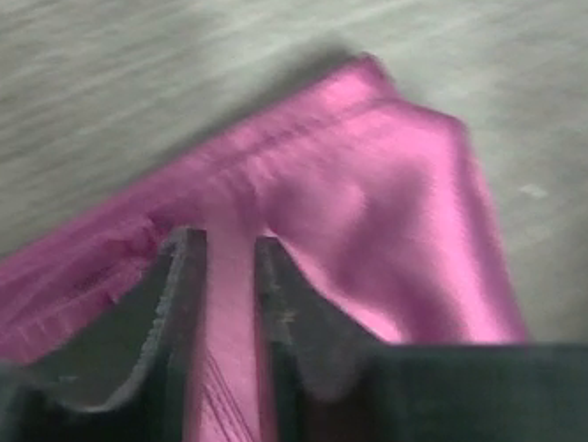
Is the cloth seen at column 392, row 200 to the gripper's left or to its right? right
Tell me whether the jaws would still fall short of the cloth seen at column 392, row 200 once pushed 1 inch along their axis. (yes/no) no
